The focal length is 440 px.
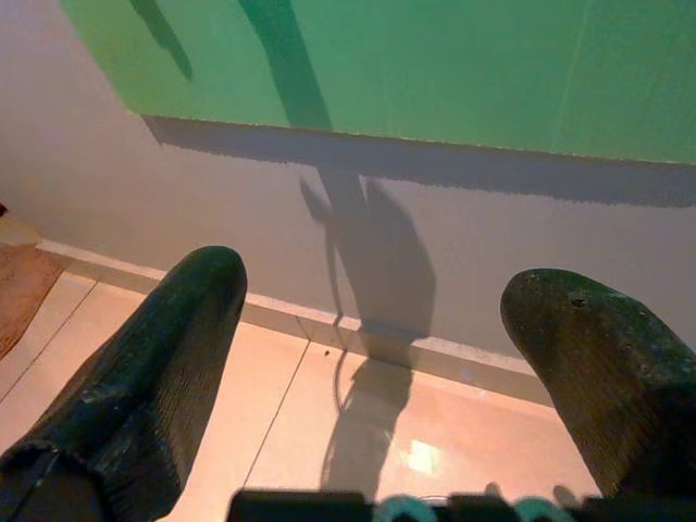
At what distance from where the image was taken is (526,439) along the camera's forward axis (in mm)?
628

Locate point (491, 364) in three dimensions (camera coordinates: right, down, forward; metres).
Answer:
(0.212, 0.157, 0.627)

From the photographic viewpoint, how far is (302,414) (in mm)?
724

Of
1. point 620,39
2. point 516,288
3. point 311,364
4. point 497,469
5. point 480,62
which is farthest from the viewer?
point 311,364

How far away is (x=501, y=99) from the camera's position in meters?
0.29

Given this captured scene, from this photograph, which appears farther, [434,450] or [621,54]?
[434,450]

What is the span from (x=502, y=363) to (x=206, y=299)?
0.61 m

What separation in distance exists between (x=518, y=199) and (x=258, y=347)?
57.6 cm

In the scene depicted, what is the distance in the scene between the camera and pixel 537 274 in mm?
92

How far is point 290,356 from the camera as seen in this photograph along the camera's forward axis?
0.78 m

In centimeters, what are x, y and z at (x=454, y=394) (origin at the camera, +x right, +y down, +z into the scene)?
(17.4, 21.9, 68.8)

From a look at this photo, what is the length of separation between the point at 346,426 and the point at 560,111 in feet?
1.88

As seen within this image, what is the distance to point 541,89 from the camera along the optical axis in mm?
276

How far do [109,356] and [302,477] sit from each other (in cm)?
69.5

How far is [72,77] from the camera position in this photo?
18.01 inches

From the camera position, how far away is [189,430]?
0.07m

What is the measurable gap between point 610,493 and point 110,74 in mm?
492

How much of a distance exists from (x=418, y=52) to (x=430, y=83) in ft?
0.07

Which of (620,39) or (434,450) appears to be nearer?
(620,39)

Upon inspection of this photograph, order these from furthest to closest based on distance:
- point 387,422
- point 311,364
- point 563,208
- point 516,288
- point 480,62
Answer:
point 311,364, point 387,422, point 563,208, point 480,62, point 516,288

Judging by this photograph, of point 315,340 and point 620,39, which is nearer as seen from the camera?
point 620,39

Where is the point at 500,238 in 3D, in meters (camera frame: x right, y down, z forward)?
(0.150, -0.016, 0.415)

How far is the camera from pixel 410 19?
0.896ft
